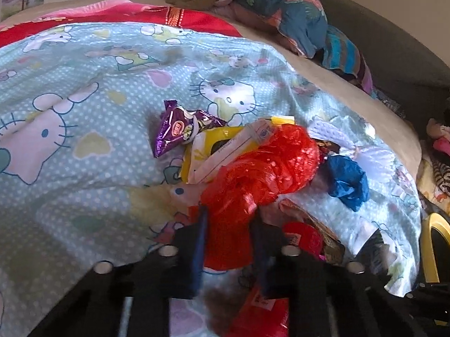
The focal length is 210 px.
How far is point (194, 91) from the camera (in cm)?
24.9
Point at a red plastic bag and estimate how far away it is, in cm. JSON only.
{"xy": [281, 167], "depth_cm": 13.6}
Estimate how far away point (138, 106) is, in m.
0.183
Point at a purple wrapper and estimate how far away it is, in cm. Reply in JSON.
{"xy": [178, 128], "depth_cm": 18.0}
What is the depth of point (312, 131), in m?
0.279
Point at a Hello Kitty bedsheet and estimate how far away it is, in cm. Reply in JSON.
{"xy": [56, 184], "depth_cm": 12.0}
